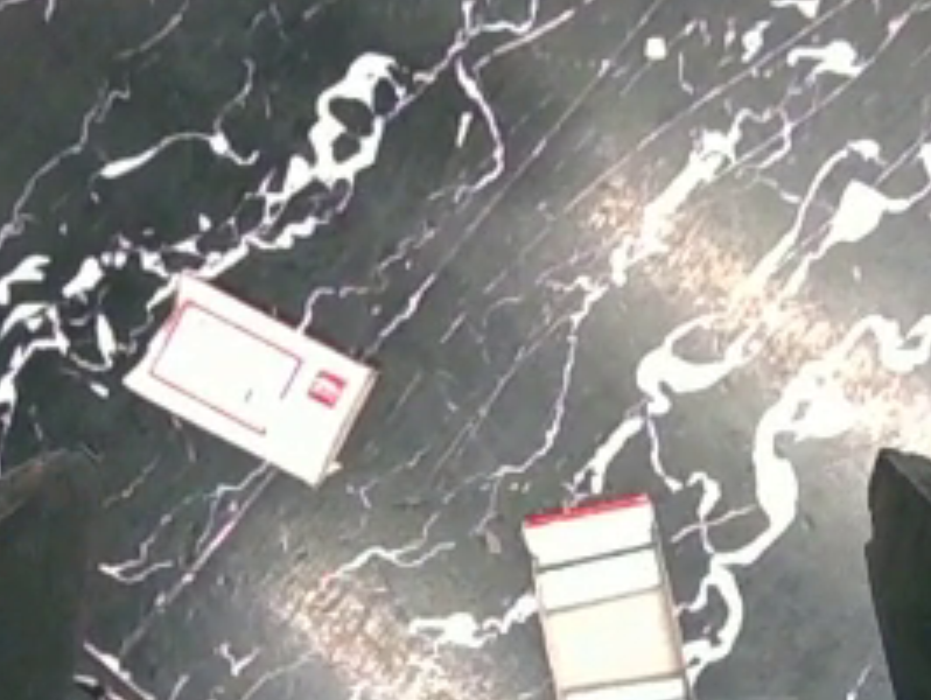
> width of the small box seen at (229,369)? A rough figure will do.
0.04 m
> Next: overall length of the small box seen at (229,369).
[A] 0.07 m
[B] 0.32 m
[C] 0.14 m
[D] 0.03 m
[A]
